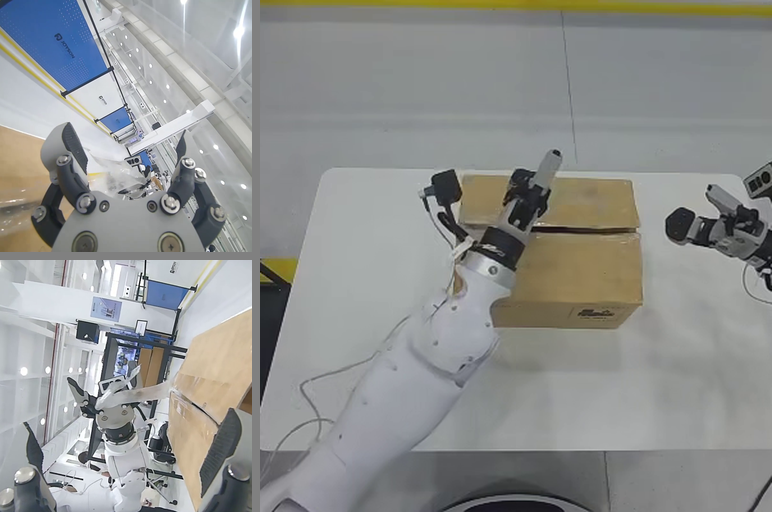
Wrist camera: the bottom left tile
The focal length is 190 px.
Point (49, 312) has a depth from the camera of 429.2 cm.
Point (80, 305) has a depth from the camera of 414.7 cm.
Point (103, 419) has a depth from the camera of 36.7 cm.
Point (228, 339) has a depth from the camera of 24.0 cm.
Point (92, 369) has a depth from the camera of 667.0 cm.
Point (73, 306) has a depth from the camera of 417.9 cm.
